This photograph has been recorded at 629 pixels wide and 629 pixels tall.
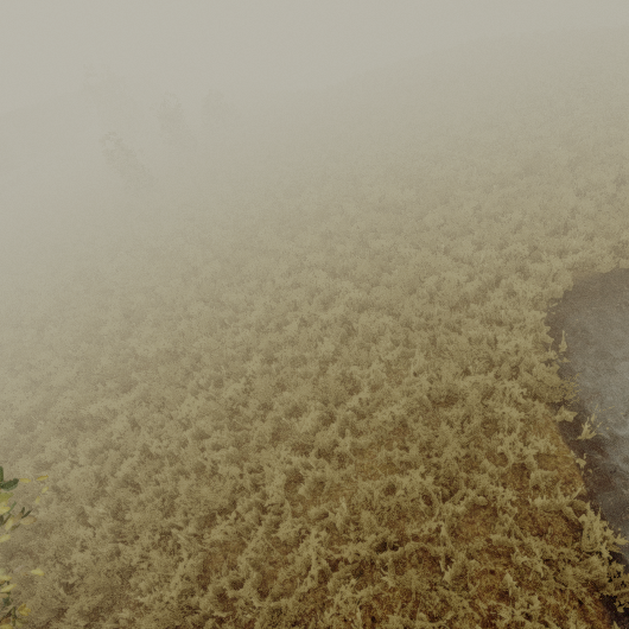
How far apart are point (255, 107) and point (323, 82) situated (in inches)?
477

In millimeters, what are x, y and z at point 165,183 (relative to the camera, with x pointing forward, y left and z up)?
(23734, 8894, 7908)

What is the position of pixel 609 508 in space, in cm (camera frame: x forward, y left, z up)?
(490, -405, -266)

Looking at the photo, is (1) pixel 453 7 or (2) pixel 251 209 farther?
(1) pixel 453 7

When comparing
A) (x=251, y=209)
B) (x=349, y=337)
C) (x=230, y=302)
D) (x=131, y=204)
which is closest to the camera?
(x=349, y=337)

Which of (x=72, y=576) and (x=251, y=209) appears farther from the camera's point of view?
(x=251, y=209)

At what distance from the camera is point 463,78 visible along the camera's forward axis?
2540cm

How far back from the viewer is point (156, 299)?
12.7 metres

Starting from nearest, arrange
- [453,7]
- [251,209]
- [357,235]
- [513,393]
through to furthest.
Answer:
[513,393] < [357,235] < [251,209] < [453,7]

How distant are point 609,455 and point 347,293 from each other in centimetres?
634

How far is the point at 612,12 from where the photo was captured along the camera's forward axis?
3258 cm

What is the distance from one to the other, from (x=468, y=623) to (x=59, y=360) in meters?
11.6

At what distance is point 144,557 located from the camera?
20.8 ft

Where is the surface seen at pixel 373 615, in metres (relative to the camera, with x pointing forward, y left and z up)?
(4.79, -0.77, -3.88)

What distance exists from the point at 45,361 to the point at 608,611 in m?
13.3

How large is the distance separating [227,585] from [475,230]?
1003 cm

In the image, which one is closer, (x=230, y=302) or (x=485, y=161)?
(x=230, y=302)

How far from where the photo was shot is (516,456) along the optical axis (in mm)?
5754

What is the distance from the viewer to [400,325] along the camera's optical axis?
26.6 ft

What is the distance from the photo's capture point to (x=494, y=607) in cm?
447
